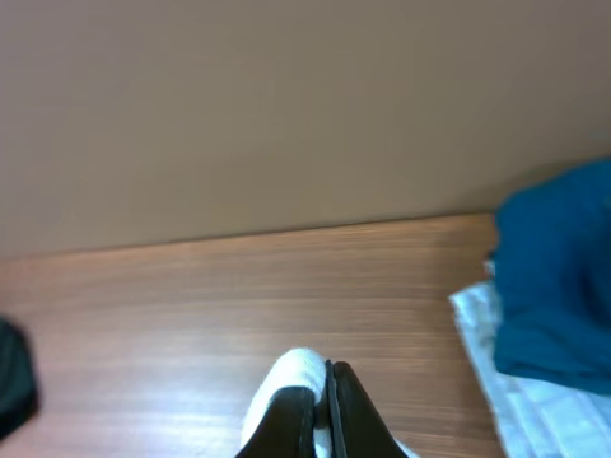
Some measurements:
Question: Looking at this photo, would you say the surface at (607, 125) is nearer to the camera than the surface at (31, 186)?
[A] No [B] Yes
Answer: B

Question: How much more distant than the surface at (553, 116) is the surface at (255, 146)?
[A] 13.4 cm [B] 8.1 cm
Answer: B

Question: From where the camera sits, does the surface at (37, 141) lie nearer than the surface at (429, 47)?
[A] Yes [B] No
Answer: B

